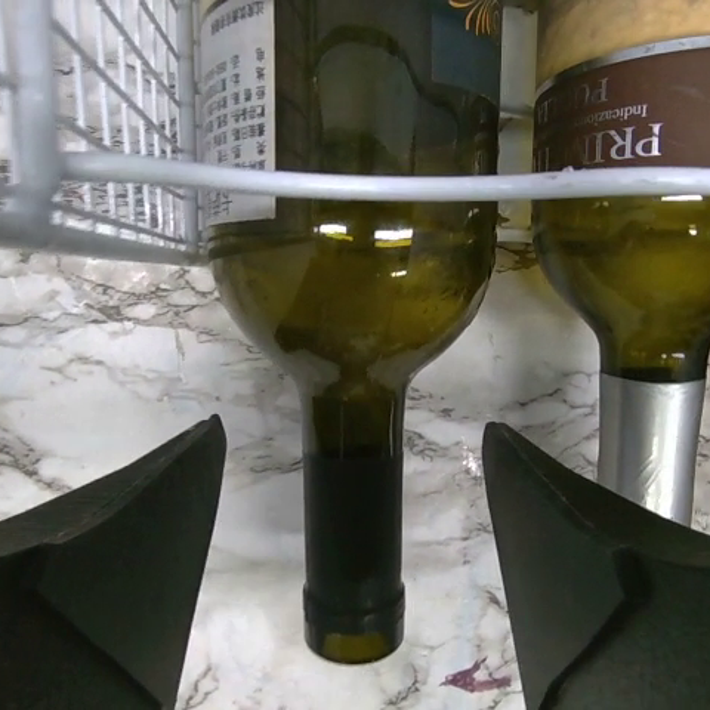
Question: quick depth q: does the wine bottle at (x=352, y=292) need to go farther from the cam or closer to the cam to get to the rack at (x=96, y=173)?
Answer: closer

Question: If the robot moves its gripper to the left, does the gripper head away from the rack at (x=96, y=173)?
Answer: nope

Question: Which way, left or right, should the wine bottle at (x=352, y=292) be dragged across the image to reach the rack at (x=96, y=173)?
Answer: left

